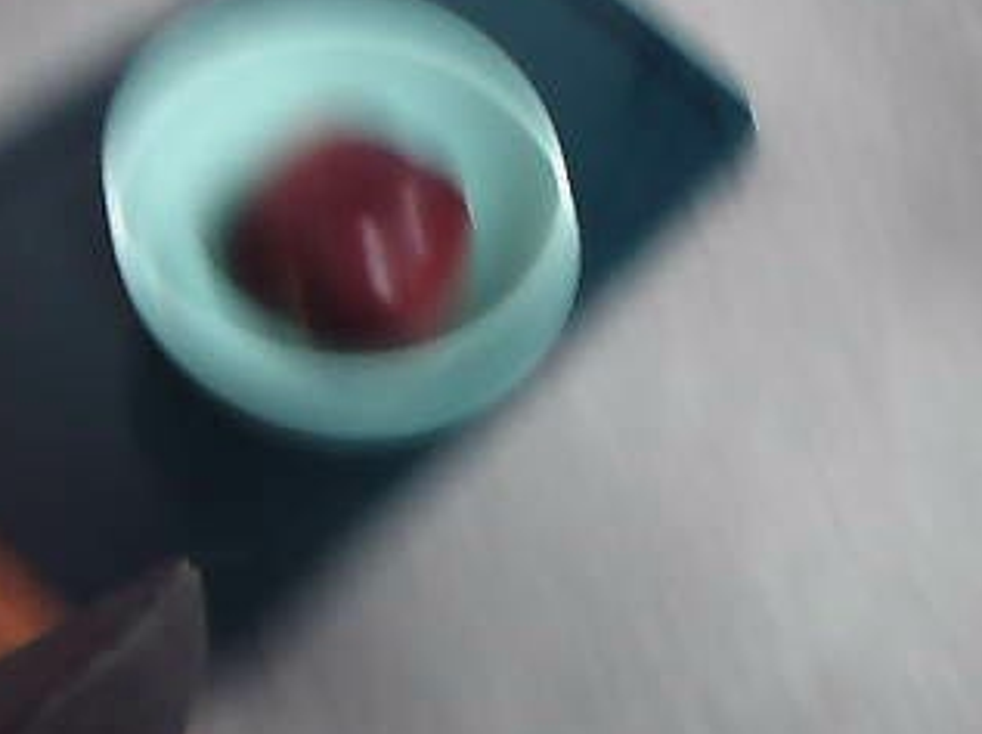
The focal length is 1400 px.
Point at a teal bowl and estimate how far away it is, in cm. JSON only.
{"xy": [271, 66], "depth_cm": 41.5}
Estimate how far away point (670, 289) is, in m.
0.46
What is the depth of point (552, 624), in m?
0.39
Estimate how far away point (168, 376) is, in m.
0.40
